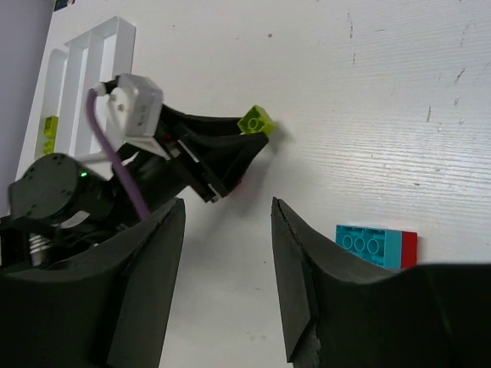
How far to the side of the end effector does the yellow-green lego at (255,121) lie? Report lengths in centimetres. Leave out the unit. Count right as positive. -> +2.1
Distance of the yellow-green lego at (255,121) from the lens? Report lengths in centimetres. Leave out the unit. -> 38.2
